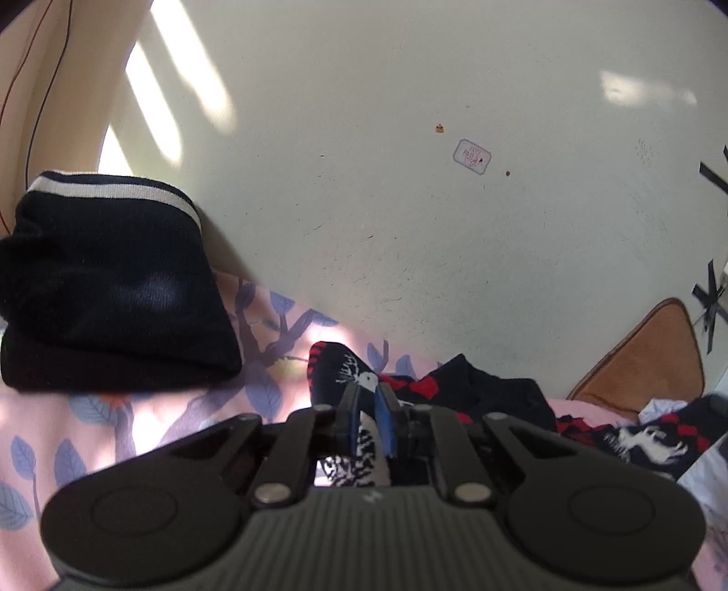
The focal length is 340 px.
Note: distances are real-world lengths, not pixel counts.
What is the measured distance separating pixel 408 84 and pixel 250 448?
313 millimetres

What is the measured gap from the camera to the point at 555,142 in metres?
0.281

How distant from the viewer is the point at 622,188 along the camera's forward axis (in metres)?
0.297

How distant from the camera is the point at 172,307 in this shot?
0.195 meters

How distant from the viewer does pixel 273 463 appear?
0.066 metres

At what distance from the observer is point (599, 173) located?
29.2 centimetres

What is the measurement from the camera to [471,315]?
14.31 inches

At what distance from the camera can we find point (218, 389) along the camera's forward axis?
0.686ft

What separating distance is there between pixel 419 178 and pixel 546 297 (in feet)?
0.650

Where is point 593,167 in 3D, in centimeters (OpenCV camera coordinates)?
(24.3, -15.9, 28.9)

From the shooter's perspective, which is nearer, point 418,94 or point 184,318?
point 184,318

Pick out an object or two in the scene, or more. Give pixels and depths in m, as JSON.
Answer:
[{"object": "pink leaf-print sheet", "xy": [137, 409], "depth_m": 0.159}, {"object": "cream wall", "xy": [410, 182], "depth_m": 0.303}]

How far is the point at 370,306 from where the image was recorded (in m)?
0.357

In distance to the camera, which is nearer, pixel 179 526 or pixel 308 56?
pixel 179 526

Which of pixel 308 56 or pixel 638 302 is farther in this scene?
pixel 638 302

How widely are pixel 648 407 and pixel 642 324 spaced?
0.159 m

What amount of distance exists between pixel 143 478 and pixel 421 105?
0.328m

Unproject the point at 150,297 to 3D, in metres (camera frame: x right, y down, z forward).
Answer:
(-0.147, -0.010, 0.191)
